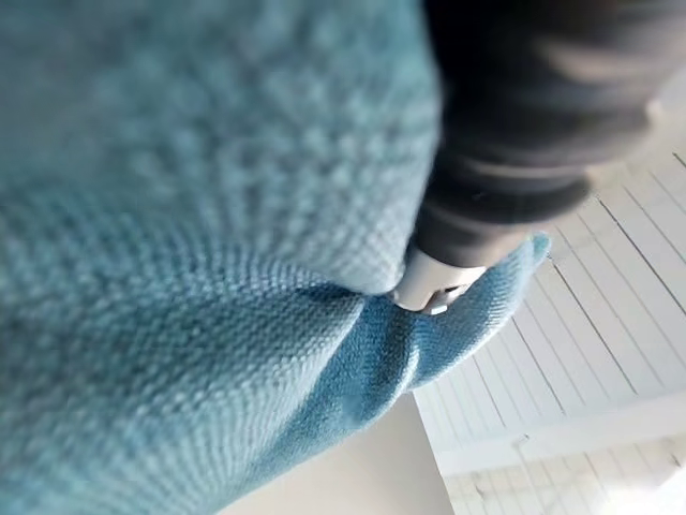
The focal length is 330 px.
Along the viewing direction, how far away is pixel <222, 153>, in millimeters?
~46 millimeters
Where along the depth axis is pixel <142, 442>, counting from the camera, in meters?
~0.063 meters
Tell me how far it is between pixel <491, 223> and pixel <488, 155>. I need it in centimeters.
~1.6 centimeters
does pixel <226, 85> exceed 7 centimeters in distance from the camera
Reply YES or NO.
NO
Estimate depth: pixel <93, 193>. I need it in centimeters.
~4.8 centimeters
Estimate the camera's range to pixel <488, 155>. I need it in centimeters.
~5.8 centimeters
